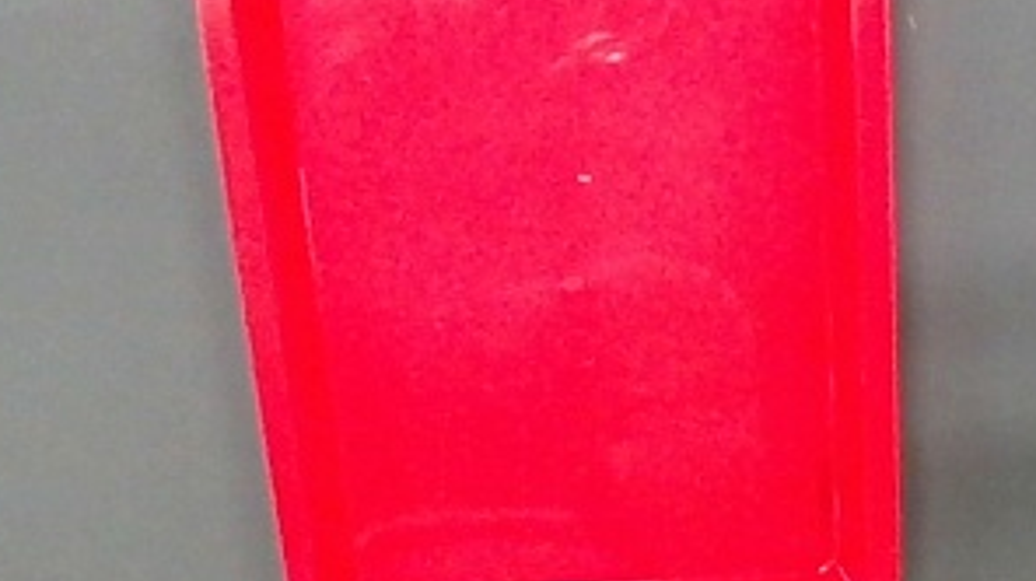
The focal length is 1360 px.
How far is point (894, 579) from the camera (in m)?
0.592
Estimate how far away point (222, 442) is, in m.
0.593
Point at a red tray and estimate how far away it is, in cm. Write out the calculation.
Position in the image: (554, 260)
Opposite edges: (239, 284), (896, 247)
Span in pixels = √((896 − 239)² + (284 − 247)²) = 658 px
True span ≈ 26.9 cm
Depth = focal length × true span ÷ span in pixels = 1360 × 26.9 ÷ 658 = 55.6 cm
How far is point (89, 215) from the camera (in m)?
0.566
